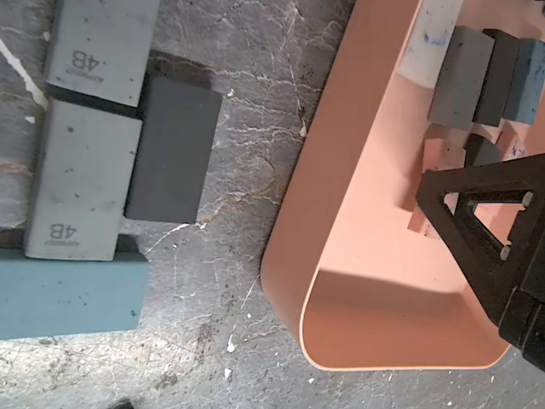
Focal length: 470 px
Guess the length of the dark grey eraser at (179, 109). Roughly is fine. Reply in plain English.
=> The length of the dark grey eraser at (179, 109) is about 0.04 metres.
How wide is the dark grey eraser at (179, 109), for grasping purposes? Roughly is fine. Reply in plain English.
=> A gripper closing on the dark grey eraser at (179, 109) needs an opening of about 0.02 metres.
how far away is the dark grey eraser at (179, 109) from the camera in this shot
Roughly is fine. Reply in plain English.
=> The dark grey eraser at (179, 109) lies at roughly 0.15 metres from the camera.
